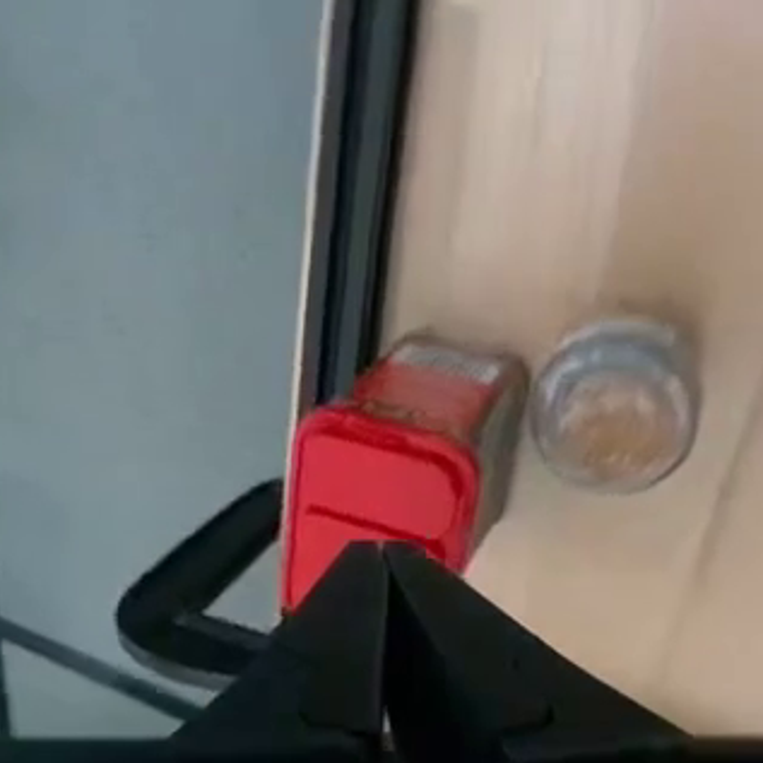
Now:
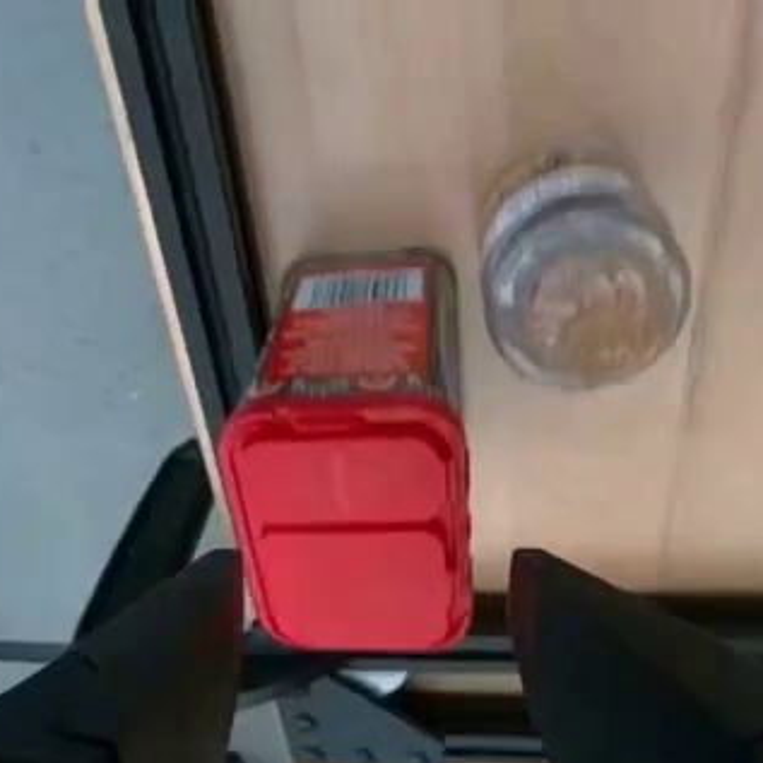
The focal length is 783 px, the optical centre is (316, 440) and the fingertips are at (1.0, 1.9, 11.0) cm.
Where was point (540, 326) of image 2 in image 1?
[566, 418]
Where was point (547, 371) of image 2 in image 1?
[564, 460]
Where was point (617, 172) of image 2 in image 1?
[671, 328]
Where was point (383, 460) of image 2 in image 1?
[412, 479]
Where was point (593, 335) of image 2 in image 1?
[607, 441]
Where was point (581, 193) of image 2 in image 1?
[634, 334]
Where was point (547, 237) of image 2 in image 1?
[595, 356]
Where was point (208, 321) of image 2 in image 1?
[325, 346]
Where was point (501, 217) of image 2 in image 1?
[569, 337]
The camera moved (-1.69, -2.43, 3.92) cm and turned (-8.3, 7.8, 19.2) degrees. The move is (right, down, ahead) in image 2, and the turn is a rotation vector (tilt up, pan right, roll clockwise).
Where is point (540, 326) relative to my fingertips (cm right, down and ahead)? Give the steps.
Match in image 1: (566, 418)
Lens distortion: small
With the camera's turn undone = (566, 418) rotated by (8.3, -7.8, -19.2) degrees = (419, 244)
Parallax in x = 419 - 540 = -121 px
Pixels from centre = 419 - 316 = 103 px
Depth = (focal length * move right - pixels from centre * move ahead) / parallax = (783 * (-1.69) - 103 * 3.92) / (-121) = (-1323.27 - 403.76) / (-121) = -1727.03 / (-121) = 14.3 cm
Right of the camera = (x - centre x) * depth / focal length = (540 - 316) * 14.3 / 783 = 4.1 cm
Down from the camera = (y - centre y) * depth / focal length = (326 - 440) * 14.3 / 783 = -2.1 cm
Offset = (right, down, depth) - fingertips = (4.1, -2.1, 14.3) - (1.0, 1.9, 11.0) = (3.1, -4.0, 3.3) cm
Between the fingers? no
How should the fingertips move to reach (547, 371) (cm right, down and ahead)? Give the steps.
Match in image 1: (564, 460)
Lens distortion: small
With the camera's turn undone = (564, 460) rotated by (8.3, -7.8, -19.2) degrees = (429, 285)
Parallax in x = 429 - 547 = -118 px
Pixels from centre = 429 - 316 = 113 px
Depth = (focal length * move right - pixels from centre * move ahead) / parallax = (783 * (-1.69) - 113 * 3.92) / (-118) = (-1323.27 - 442.96) / (-118) = -1766.23 / (-118) = 15.0 cm
Right of the camera = (x - centre x) * depth / focal length = (547 - 316) * 15.0 / 783 = 4.4 cm
Down from the camera = (y - centre y) * depth / focal length = (371 - 440) * 15.0 / 783 = -1.3 cm
Offset = (right, down, depth) - fingertips = (4.4, -1.3, 15.0) - (1.0, 1.9, 11.0) = (3.4, -3.2, 4.0) cm
Between the fingers? no
